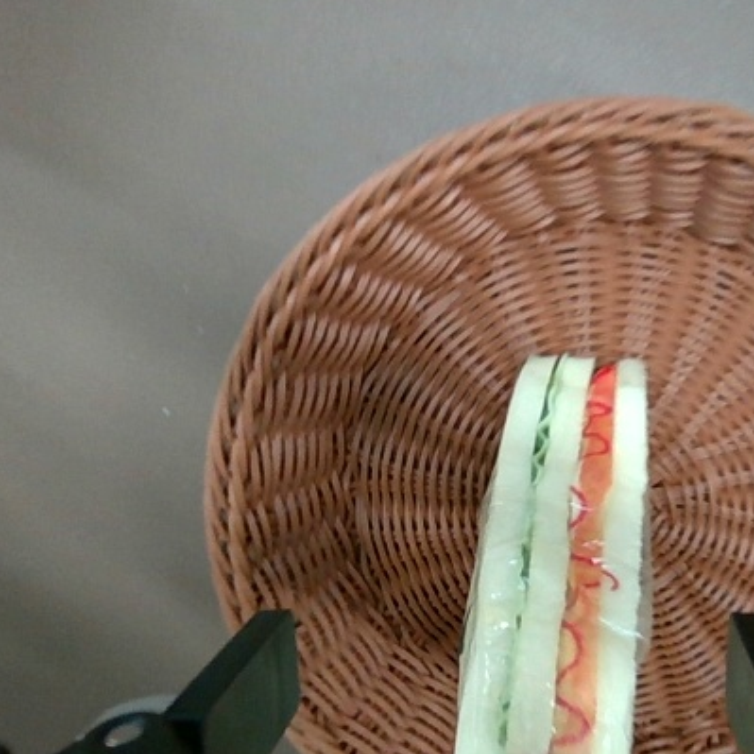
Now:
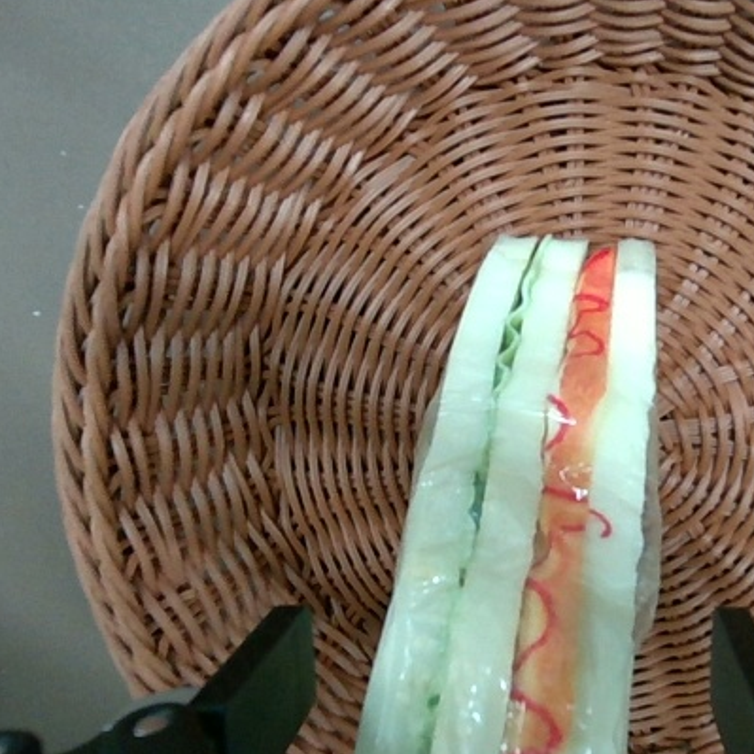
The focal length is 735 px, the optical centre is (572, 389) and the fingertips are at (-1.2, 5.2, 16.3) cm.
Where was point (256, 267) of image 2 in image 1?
[343, 377]
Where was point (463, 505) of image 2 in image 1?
[516, 571]
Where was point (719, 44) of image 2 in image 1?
[689, 209]
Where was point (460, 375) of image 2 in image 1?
[507, 472]
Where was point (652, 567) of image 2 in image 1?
[647, 610]
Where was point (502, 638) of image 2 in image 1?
[548, 664]
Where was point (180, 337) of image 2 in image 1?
[292, 438]
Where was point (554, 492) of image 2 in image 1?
[578, 558]
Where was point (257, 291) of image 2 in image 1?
[344, 395]
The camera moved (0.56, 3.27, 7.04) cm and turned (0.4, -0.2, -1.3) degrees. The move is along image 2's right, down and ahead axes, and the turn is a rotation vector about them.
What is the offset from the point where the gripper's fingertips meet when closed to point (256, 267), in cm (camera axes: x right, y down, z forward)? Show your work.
In image 1: (343, 377)
Lens distortion: small
Without the rotation = (343, 377) rotated by (-0.4, 0.2, 1.3) degrees = (346, 377)
Shift in y = 377 - 267 = 110 px
Pixels from centre = 377 - 389 = -12 px
Depth = (focal length * move down - pixels from centre * move ahead) / shift = (735 * 3.27 - (-12) * 7.04) / 110 = (2403.45 - (-84.48)) / 110 = 2487.93 / 110 = 22.6 cm
Right of the camera = (x - centre x) * depth / focal length = (256 - 572) * 22.6 / 735 = -9.7 cm
Down from the camera = (y - centre y) * depth / focal length = (267 - 389) * 22.6 / 735 = -3.8 cm
Offset = (right, down, depth) - fingertips = (-9.7, -3.8, 22.6) - (-1.2, 5.2, 16.3) = (-8.5, -9.0, 6.3) cm
Between the fingers? no
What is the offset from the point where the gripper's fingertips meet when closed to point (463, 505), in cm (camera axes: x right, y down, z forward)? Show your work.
In image 1: (516, 571)
Lens distortion: small
Without the rotation = (516, 571) rotated by (-0.4, 0.2, 1.3) degrees = (514, 575)
Shift in y = 575 - 505 = 70 px
Pixels from centre = 575 - 389 = 186 px
Depth = (focal length * move down - pixels from centre * move ahead) / shift = (735 * 3.27 - 186 * 7.04) / 70 = (2403.45 - 1309.44) / 70 = 1094.01 / 70 = 15.6 cm
Right of the camera = (x - centre x) * depth / focal length = (463 - 572) * 15.6 / 735 = -2.3 cm
Down from the camera = (y - centre y) * depth / focal length = (505 - 389) * 15.6 / 735 = 2.5 cm
Offset = (right, down, depth) - fingertips = (-2.3, 2.5, 15.6) - (-1.2, 5.2, 16.3) = (-1.1, -2.7, -0.7) cm
Between the fingers? no
